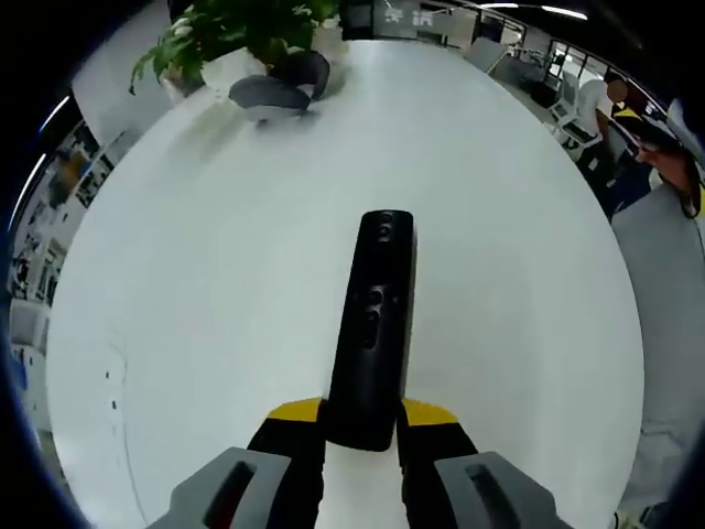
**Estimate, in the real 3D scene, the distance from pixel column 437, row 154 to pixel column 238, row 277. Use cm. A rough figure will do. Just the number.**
21

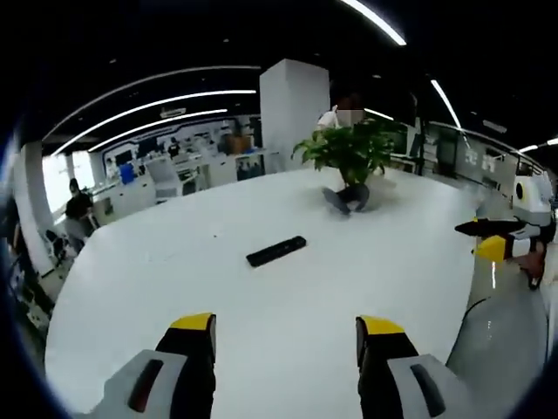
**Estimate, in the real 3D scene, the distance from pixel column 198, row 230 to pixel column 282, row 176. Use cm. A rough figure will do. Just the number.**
68

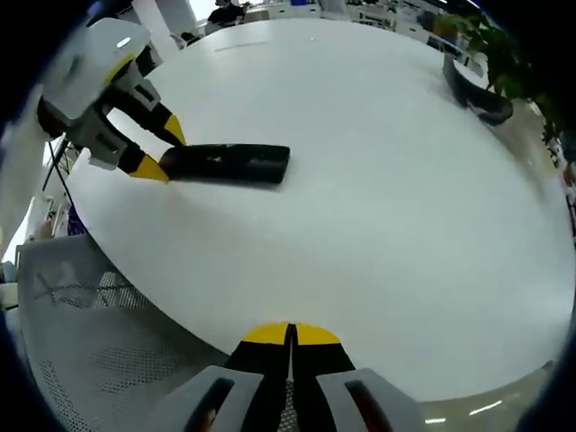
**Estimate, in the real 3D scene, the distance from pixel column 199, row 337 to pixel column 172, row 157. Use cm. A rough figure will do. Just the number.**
18

